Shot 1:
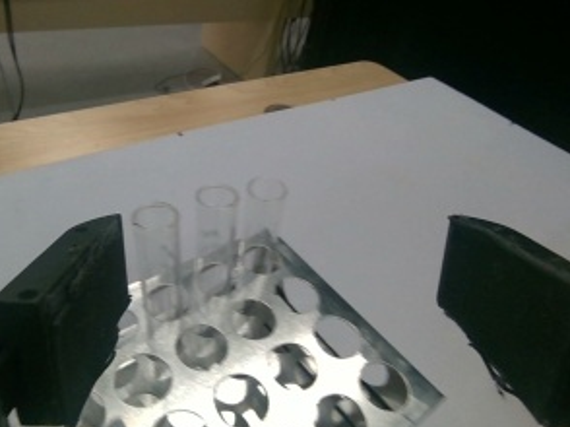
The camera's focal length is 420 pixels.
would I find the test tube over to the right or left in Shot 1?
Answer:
left
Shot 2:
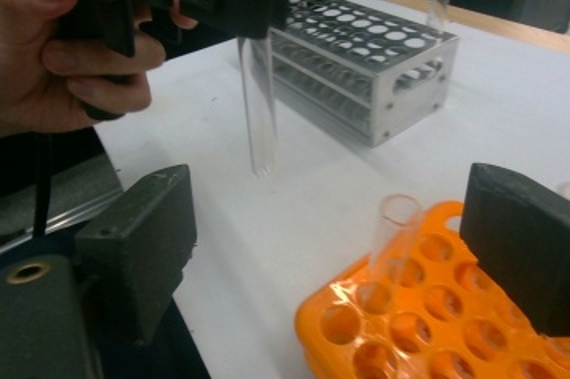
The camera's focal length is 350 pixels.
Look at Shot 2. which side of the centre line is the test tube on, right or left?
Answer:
right
